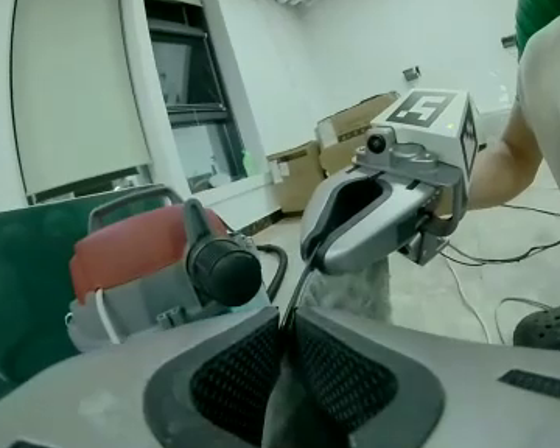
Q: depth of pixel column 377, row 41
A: Approximately 2089mm
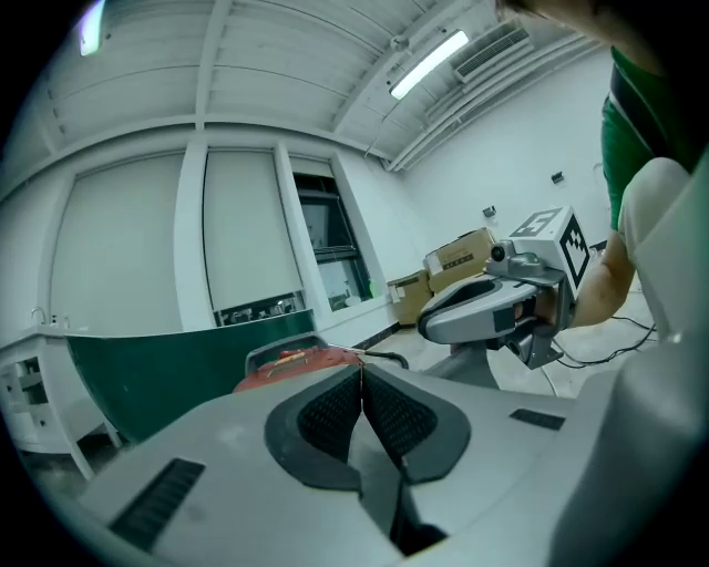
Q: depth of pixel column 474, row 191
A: Approximately 2014mm
